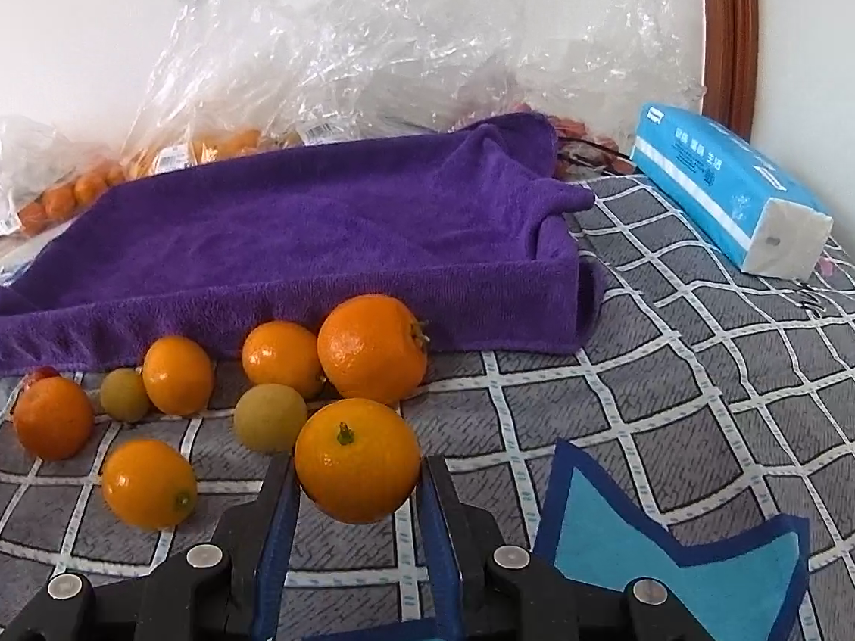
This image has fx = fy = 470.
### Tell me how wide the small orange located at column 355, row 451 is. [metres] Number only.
0.030

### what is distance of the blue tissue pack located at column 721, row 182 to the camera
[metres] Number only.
0.211

